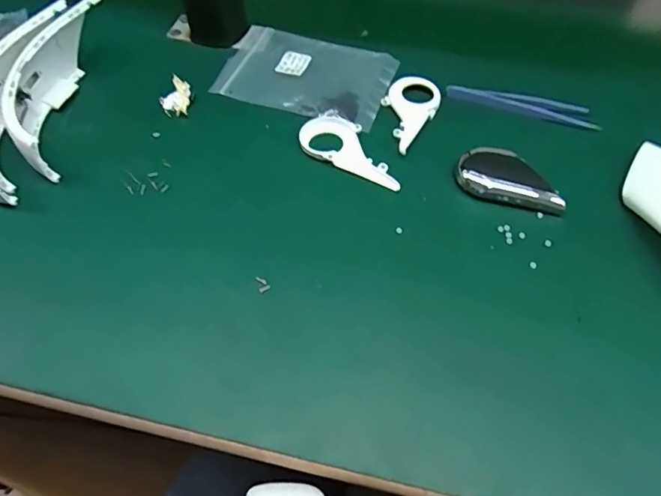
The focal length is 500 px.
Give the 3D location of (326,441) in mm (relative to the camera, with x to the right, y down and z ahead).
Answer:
(-2, 108, 278)

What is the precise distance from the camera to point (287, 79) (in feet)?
1.485

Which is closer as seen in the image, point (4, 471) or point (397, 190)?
point (397, 190)

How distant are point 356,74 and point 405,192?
0.458 ft

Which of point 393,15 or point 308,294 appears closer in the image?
point 308,294

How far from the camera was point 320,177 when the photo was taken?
0.387 meters

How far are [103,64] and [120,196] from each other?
173 millimetres

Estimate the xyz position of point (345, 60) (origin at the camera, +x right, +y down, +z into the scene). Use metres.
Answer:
(0.014, -0.175, 0.467)

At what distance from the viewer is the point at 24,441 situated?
0.630m

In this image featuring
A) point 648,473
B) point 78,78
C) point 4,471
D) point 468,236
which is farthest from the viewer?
point 4,471

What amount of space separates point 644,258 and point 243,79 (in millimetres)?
356

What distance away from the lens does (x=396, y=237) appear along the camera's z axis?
359mm

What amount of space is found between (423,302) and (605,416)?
123 millimetres

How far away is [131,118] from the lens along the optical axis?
41.7cm

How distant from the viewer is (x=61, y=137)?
40.6 cm

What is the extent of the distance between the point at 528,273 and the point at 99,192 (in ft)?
1.045

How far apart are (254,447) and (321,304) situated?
9.5cm

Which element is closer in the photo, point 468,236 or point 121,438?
point 468,236

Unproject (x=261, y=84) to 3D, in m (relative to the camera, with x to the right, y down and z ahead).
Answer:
(-0.062, -0.148, 0.453)

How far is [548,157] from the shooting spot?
40.2cm

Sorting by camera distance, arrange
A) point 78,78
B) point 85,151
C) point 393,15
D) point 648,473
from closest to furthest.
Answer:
point 648,473 < point 85,151 < point 78,78 < point 393,15

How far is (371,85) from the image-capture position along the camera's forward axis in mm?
446

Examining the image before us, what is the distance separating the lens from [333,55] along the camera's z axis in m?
0.474
